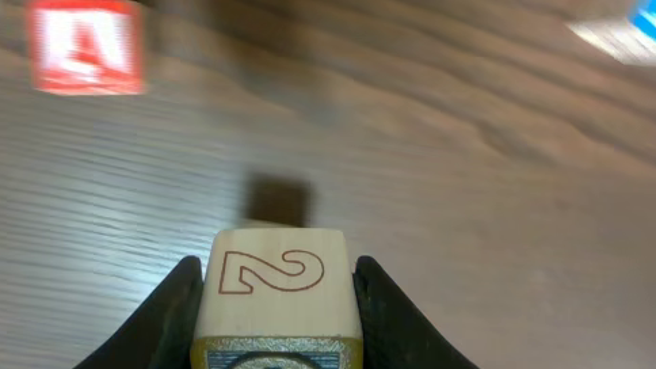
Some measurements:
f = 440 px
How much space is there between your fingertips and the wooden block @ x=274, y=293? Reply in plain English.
Looks like 1.4 centimetres.
